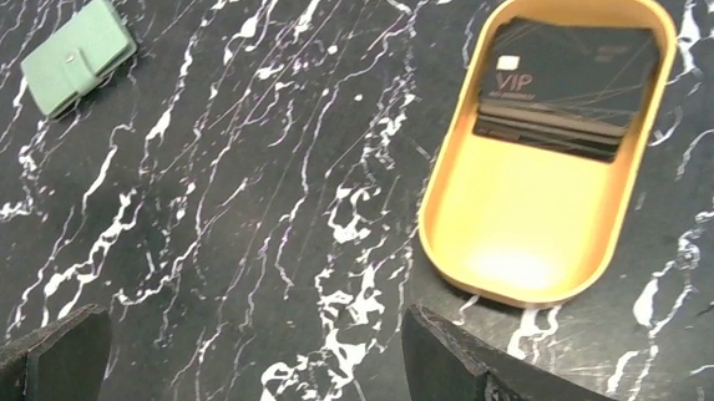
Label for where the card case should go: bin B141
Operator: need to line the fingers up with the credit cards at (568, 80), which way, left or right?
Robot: right
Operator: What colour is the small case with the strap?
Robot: Pale green
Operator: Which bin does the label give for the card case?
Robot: The label says the card case should go in bin B141.
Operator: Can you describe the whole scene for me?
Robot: A yellow tray holding a few dark cards sits on a black marble-patterned surface with white veins. A small green case with a snap-style strap lies off in the upper left corner. Dark gripper fingers poke in from the bottom edge.
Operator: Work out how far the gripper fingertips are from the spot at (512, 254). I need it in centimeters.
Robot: 23.5 centimetres
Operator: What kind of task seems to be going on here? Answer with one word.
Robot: Sorting
